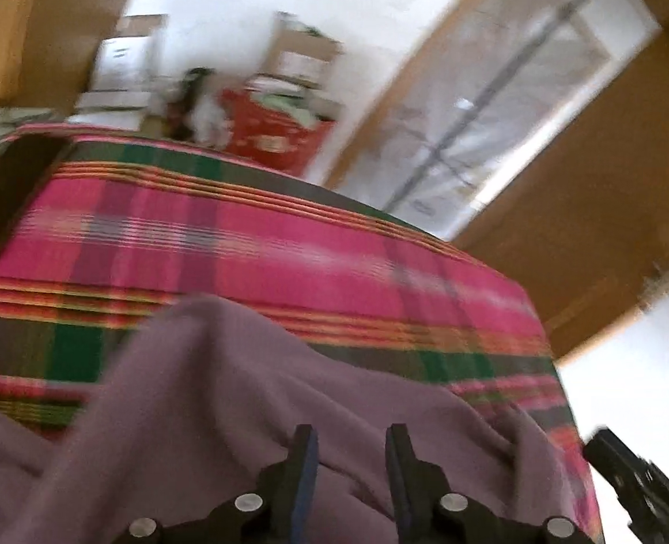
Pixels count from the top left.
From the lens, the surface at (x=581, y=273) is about 100 cm away.
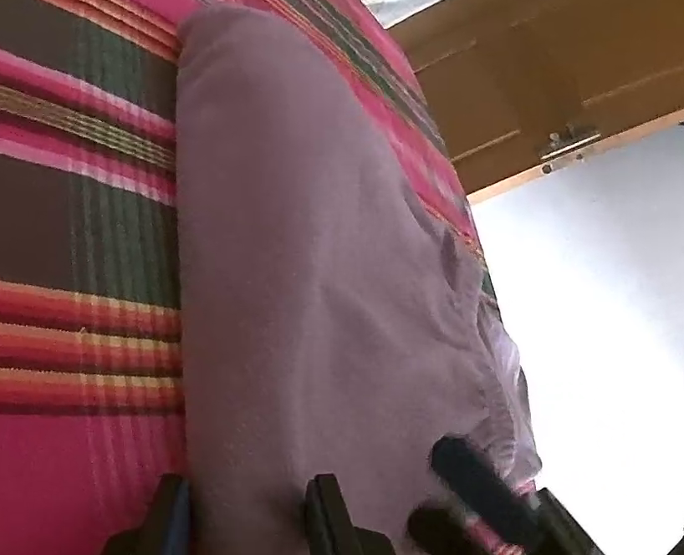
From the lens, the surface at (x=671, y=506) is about 104 cm away.
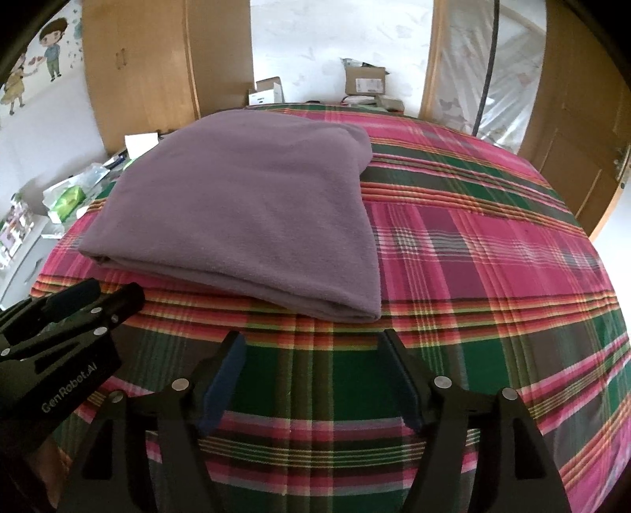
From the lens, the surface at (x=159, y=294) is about 14 cm away.
